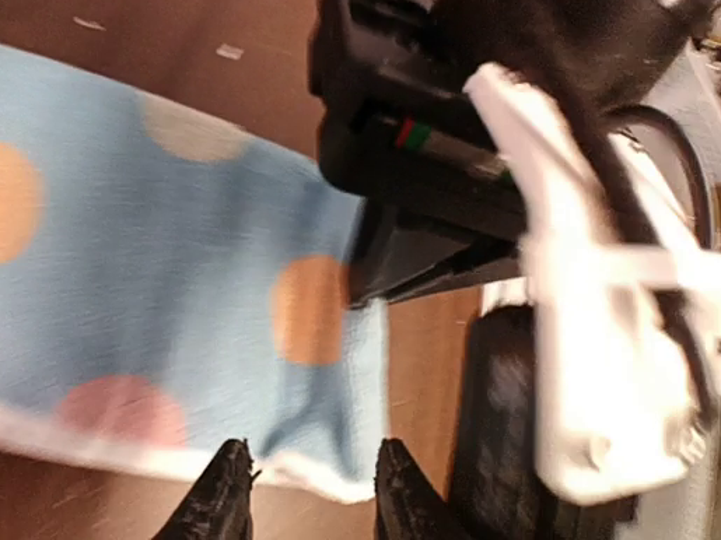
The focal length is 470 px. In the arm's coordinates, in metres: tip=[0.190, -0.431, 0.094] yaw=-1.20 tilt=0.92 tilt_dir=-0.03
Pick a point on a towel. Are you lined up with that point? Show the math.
Towel: at (95, 273)
Going straight down, the gripper lands at: (313, 462)
Offset right in the image ~ -0.049 m
Offset up in the image ~ 0.052 m
Image right, in the arm's axes = (cos(yaw), sin(yaw)) = (cos(-1.20), sin(-1.20)) = (0.362, -0.932)
Image up, in the arm's axes = (-sin(yaw), cos(yaw)) = (0.932, 0.362)
Move = offset right * image right + offset up * image up = -0.049 * (0.362, -0.932) + 0.052 * (0.932, 0.362) = (0.031, 0.064) m
Target = tip + move = (0.190, -0.431) + (0.031, 0.064) = (0.221, -0.367) m
Length of the move = sqrt(0.031**2 + 0.064**2) = 0.071 m
Lined up (within 0.02 m)? 0.071 >= 0.02, so no
